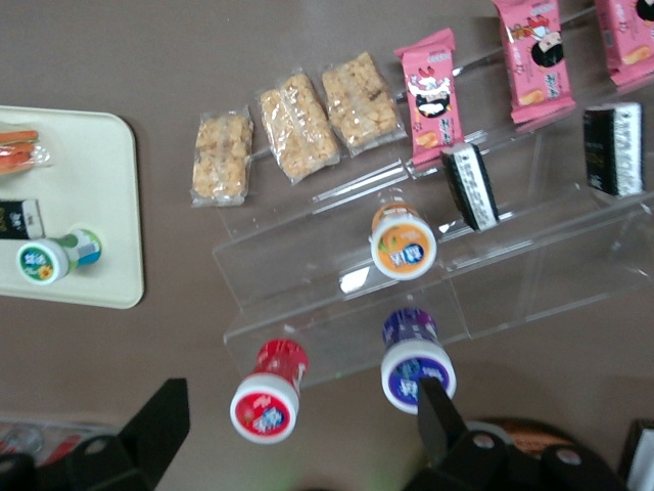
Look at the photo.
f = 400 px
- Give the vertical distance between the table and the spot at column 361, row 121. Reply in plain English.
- Its height is 55 mm.
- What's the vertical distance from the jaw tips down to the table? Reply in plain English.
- The drop is 359 mm.
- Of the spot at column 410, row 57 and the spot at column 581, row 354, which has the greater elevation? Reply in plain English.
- The spot at column 410, row 57 is higher.
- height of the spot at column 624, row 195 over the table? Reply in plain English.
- It's 136 mm up.
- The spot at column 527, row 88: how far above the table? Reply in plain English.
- It's 66 mm up.
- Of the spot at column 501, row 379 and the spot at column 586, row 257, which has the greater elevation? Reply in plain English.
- The spot at column 586, row 257 is higher.
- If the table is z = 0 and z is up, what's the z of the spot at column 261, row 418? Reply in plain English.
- Its height is 232 mm.
